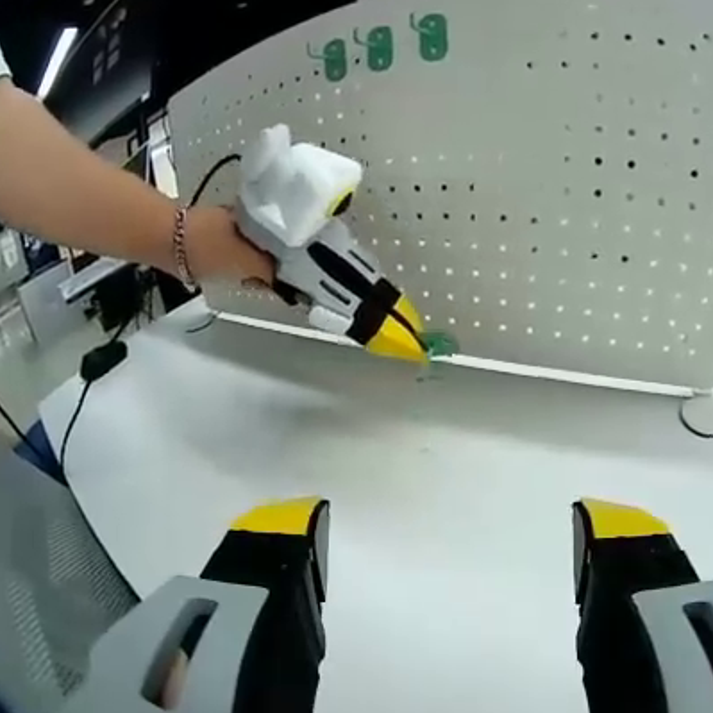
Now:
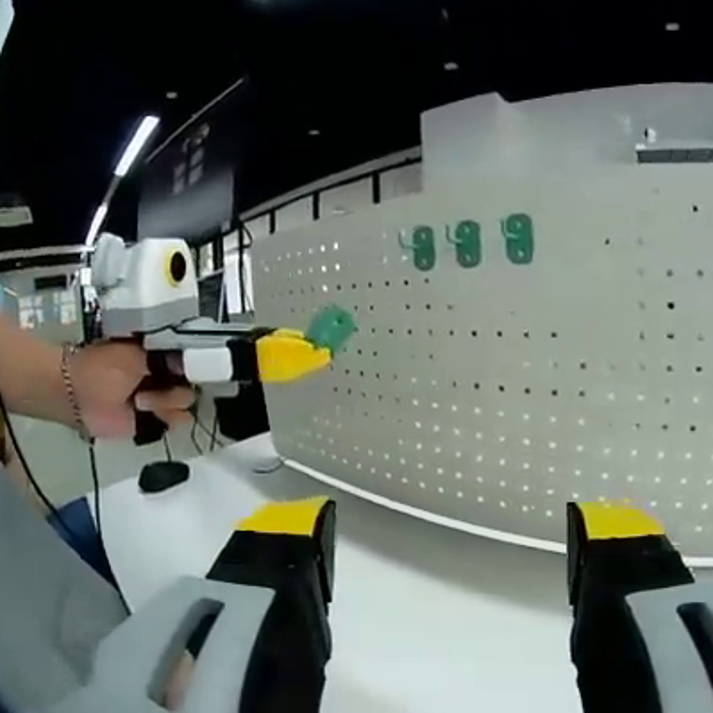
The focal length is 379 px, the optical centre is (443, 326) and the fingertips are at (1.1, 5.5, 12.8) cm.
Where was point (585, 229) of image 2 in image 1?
[503, 29]
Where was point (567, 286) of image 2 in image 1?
[483, 90]
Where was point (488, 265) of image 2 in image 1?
[400, 66]
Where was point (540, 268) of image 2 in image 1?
[454, 69]
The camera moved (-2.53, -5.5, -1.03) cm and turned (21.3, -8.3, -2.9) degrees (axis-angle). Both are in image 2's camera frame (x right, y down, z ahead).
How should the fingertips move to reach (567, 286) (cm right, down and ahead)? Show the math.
Match in image 1: (483, 90)
Lens distortion: too large to triangulate
Depth ≈ 31.0 cm
Right of the camera ≈ 10.5 cm
Down from the camera ≈ -3.4 cm
Offset = (right, down, depth) - fingertips = (10.5, -3.4, 31.0) - (1.1, 5.5, 12.8) = (9.4, -8.9, 18.2) cm
If I closed now, would that point be between the fingertips? no
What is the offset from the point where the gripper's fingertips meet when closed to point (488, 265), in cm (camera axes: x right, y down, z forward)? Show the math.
Match in image 1: (400, 66)
Lens distortion: too large to triangulate
Depth ≈ 34.5 cm
Right of the camera = (x - centre x) · depth / focal length = (488 - 443) · 34.5 / 379 = 4.1 cm
Down from the camera = (y - centre y) · depth / focal length = (265 - 326) · 34.5 / 379 = -5.6 cm
Offset = (right, down, depth) - fingertips = (4.1, -5.6, 34.5) - (1.1, 5.5, 12.8) = (3.0, -11.1, 21.7) cm
If I closed now, would that point be between the fingertips? no
